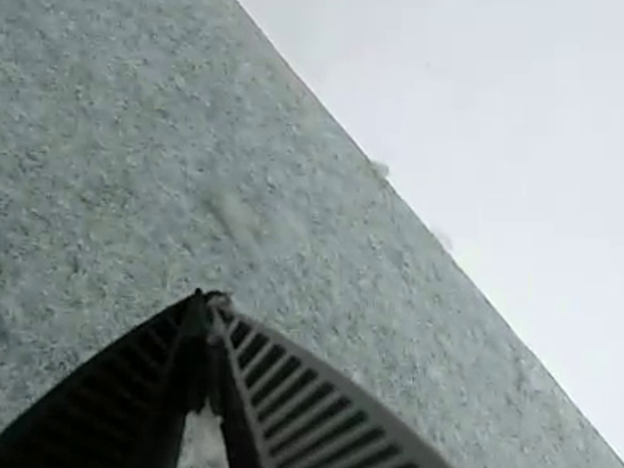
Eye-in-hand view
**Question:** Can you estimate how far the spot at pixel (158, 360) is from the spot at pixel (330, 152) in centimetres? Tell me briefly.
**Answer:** Looks like 33.4 cm.

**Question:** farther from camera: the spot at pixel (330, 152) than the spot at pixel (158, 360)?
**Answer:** Yes

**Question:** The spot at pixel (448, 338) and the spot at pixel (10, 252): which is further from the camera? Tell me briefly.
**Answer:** The spot at pixel (448, 338) is further.

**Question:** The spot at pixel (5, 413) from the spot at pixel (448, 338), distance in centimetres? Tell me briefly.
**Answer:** My estimate is 27.1 cm.

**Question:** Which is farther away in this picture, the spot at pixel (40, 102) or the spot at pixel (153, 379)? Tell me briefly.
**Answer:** It would be the spot at pixel (40, 102).

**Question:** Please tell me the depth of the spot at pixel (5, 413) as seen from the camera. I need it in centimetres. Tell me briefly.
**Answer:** Looks like 20.2 cm.

